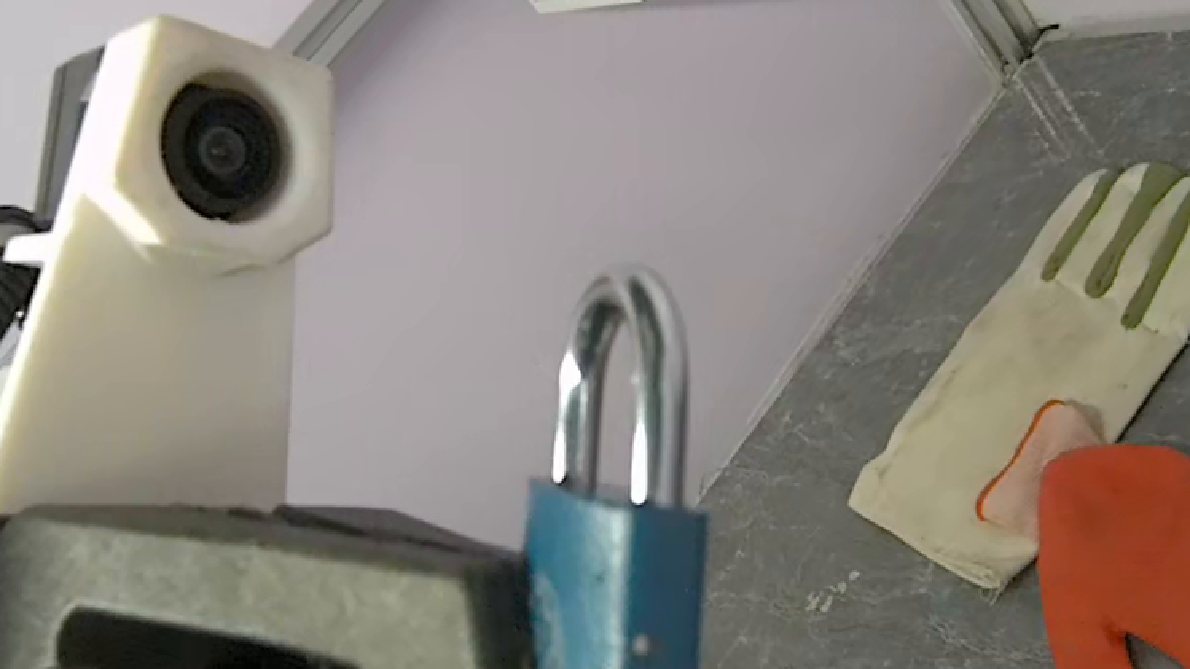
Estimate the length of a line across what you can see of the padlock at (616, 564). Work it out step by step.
Real size ≈ 1.5 cm
Edge pixels: (526, 564), (703, 564)
Size in the image = 703 - 526 = 177 px
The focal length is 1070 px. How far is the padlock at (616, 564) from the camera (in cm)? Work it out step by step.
Depth = focal length * real size / size in the image = 1070 * 1.5 / 177 = 9.1 cm
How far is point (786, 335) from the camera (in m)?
0.822
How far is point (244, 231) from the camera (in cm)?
16.7
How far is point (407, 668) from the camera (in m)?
0.093
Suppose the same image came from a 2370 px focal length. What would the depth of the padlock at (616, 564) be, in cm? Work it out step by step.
Depth = focal length * real size / size in the image = 2370 * 1.5 / 177 = 20.1 cm
